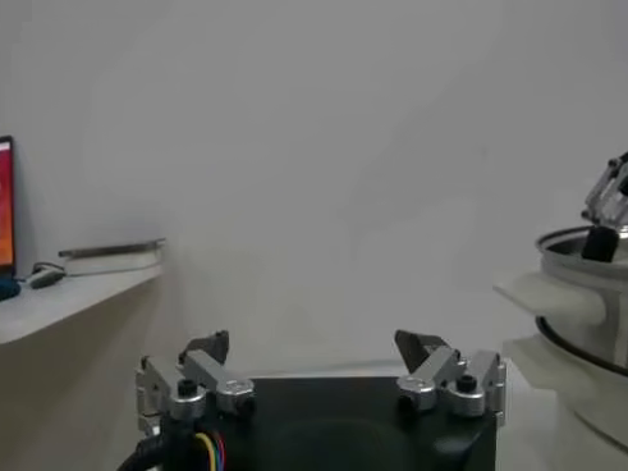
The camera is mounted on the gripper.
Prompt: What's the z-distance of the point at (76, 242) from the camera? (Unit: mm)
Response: ~689mm

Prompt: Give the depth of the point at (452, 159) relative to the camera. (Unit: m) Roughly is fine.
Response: ~0.66m

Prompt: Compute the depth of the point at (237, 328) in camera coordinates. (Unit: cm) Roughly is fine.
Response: ~70cm

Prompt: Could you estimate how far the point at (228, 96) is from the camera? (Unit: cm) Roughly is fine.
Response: ~66cm

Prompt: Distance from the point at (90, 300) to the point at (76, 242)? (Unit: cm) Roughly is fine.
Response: ~27cm

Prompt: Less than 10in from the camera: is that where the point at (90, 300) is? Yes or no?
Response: no

